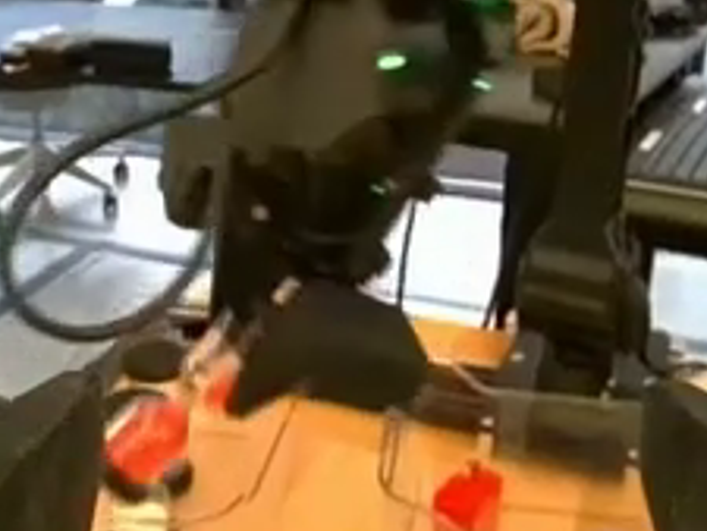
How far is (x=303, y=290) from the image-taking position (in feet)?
1.388

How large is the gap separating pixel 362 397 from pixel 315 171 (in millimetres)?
93

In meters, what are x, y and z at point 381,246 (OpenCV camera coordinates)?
(0.011, -0.008, 0.452)

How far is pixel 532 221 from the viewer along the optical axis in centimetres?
115.3

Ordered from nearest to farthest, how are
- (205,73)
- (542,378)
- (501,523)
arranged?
(501,523) → (542,378) → (205,73)

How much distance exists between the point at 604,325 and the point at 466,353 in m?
0.194

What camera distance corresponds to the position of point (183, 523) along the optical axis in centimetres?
68.5

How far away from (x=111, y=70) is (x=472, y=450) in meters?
1.569

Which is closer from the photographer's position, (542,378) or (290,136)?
(290,136)

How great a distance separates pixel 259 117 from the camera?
0.378 m

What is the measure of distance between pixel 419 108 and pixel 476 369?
50.0 centimetres

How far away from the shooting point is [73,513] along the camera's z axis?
0.312 feet

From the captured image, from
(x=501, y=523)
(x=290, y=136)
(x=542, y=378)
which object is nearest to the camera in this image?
(x=290, y=136)

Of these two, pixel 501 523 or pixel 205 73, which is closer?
pixel 501 523

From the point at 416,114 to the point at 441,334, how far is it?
538 millimetres

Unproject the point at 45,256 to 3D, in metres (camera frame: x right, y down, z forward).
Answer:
(-0.975, -0.030, 3.148)

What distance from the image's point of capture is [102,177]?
3657 mm

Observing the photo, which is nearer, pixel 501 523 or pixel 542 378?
pixel 501 523

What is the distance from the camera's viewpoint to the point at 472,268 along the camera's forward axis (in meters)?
2.846

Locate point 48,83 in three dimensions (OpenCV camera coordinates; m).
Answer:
(-0.646, -0.385, 2.100)

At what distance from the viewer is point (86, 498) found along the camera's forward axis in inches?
3.92

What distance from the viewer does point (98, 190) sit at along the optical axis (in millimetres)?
3643

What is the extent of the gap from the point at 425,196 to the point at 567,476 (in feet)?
1.237
